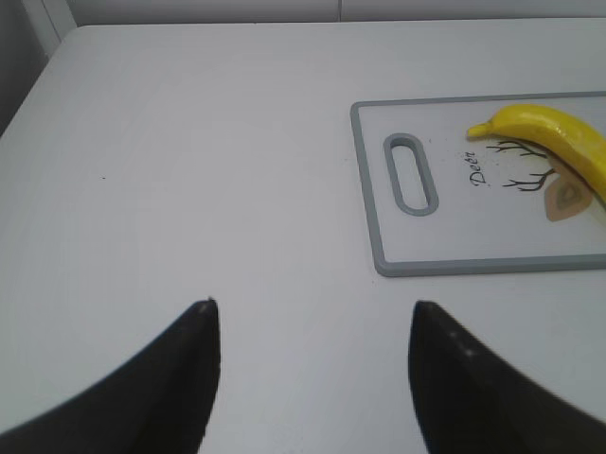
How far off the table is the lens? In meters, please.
0.332 meters
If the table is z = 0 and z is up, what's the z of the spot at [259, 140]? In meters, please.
0.000 meters
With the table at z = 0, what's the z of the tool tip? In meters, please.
0.219 meters
